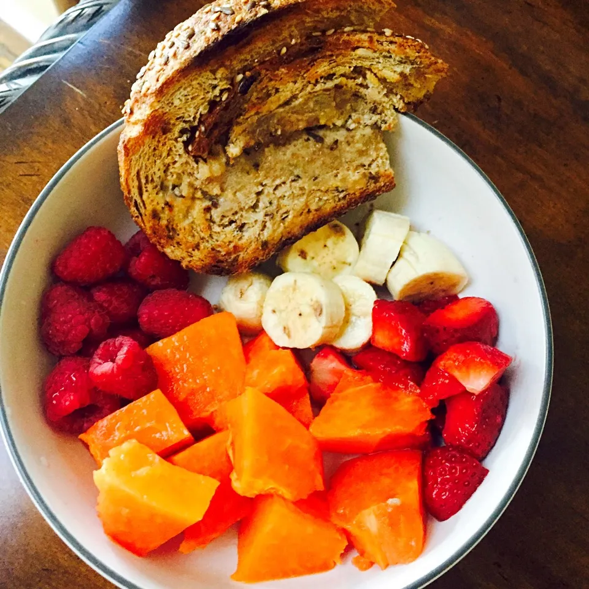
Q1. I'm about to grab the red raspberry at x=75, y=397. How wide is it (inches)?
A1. 0.8 inches

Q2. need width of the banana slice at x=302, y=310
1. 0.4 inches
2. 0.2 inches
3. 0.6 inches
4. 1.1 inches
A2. 4.

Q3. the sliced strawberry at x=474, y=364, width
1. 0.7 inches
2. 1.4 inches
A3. 1.

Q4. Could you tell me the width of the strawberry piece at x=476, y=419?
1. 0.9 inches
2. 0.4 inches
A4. 1.

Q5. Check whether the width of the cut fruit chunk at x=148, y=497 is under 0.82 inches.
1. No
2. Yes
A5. 1.

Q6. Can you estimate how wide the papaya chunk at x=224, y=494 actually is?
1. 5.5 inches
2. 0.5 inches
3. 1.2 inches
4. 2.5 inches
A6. 3.

